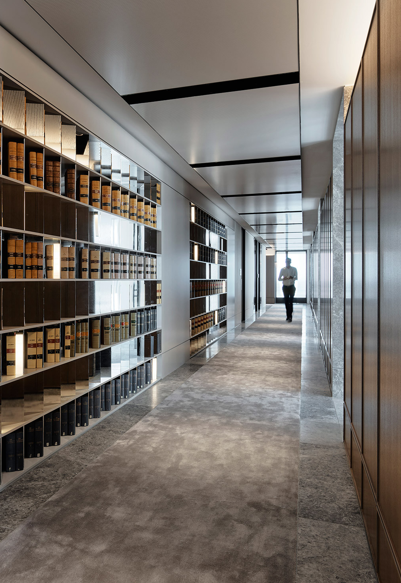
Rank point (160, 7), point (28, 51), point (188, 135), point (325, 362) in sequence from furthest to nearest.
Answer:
point (325, 362)
point (188, 135)
point (28, 51)
point (160, 7)

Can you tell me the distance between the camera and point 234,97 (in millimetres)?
3693

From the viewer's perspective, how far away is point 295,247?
76.9ft

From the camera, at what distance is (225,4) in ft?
8.06

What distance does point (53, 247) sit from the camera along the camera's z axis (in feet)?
11.0

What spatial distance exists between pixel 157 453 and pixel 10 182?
7.42 feet

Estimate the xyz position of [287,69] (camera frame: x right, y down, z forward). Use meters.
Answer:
(0.69, -1.74, 3.27)

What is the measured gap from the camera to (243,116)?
415 centimetres

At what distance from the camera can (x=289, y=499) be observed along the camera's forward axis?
8.49 feet

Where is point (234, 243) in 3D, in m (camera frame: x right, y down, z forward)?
(1.00, -1.42, 12.20)

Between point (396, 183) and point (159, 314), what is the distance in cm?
452

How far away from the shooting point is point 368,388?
2078 millimetres

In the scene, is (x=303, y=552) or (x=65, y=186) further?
(x=65, y=186)

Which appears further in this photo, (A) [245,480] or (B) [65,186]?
(B) [65,186]

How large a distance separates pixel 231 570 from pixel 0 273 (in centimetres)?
216

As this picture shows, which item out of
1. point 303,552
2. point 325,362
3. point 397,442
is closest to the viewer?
point 397,442

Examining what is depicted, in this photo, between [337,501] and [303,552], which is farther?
[337,501]

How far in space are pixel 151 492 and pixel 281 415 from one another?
191 cm

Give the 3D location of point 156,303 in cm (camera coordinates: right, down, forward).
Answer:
(-59, 16, 556)

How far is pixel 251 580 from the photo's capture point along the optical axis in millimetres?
1862

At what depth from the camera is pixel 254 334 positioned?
10.1 meters

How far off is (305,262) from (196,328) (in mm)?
18315

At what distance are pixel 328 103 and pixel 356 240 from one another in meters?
2.00
